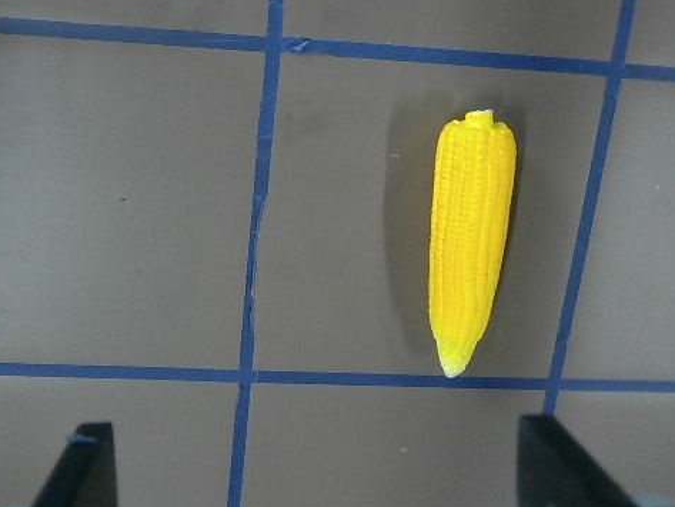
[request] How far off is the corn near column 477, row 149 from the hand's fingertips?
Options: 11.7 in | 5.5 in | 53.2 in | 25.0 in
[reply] 11.7 in
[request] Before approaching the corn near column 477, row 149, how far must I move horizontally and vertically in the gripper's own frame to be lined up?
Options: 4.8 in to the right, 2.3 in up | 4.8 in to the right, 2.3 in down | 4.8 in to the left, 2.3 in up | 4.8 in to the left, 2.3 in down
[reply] 4.8 in to the right, 2.3 in up
